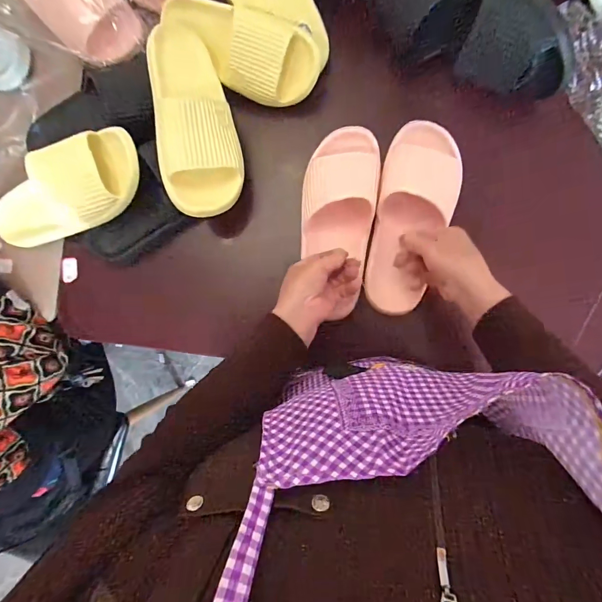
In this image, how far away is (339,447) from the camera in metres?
0.208

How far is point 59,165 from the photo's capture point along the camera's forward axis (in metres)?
0.469

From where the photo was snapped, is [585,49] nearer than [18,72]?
Yes

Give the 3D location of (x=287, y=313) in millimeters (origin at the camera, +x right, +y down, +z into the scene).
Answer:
(-15, 14, 410)

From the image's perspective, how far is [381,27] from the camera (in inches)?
19.02

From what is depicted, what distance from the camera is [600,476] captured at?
0.185m

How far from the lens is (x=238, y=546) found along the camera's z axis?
0.156 m

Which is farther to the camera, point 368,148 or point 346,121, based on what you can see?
point 346,121

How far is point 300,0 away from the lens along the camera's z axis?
19.96 inches

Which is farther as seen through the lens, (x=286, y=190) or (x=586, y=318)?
(x=286, y=190)

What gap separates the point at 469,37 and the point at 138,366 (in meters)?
1.367

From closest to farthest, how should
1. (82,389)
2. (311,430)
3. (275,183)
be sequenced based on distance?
(311,430)
(275,183)
(82,389)

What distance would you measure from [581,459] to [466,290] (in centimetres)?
22.0

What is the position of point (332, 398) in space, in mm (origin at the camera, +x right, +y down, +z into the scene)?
(22, 68, 258)

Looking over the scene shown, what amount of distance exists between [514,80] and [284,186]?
0.346m

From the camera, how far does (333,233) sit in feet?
1.630

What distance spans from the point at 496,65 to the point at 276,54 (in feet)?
0.914

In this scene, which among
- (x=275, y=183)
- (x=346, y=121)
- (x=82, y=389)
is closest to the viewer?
(x=346, y=121)

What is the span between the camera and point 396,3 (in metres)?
0.465

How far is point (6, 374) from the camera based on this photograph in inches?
20.45

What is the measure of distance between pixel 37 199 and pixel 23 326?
190 mm

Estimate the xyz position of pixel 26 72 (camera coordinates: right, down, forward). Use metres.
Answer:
(-0.421, -0.351, 0.569)

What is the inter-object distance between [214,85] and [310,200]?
0.674 feet
